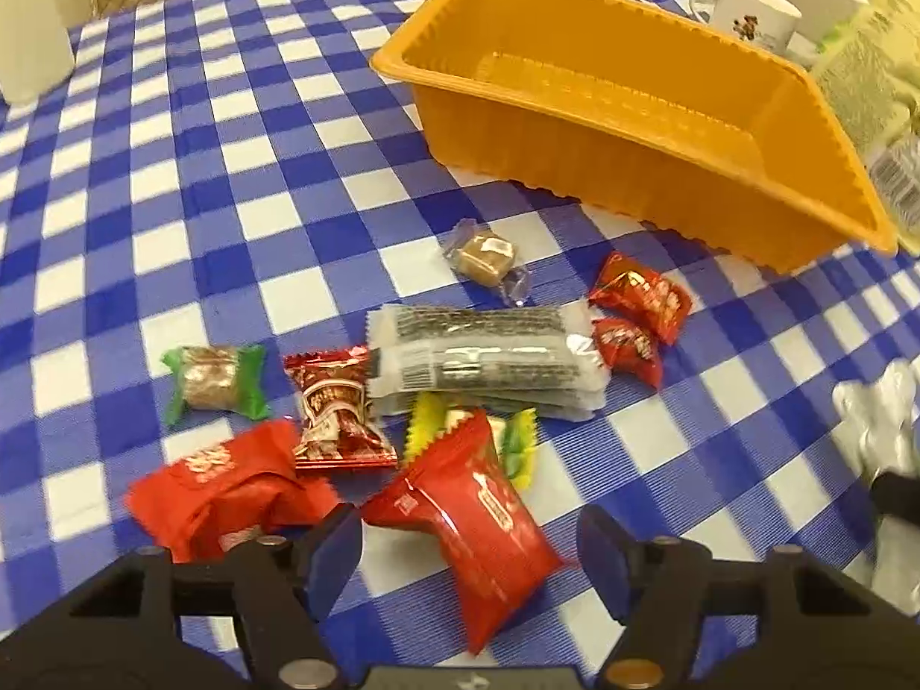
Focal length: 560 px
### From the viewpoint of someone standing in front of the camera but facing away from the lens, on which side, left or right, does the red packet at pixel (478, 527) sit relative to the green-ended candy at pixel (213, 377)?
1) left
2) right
2

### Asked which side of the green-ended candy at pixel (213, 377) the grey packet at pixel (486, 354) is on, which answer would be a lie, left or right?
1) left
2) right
1

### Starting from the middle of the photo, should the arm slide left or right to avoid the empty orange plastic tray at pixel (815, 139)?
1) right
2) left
2

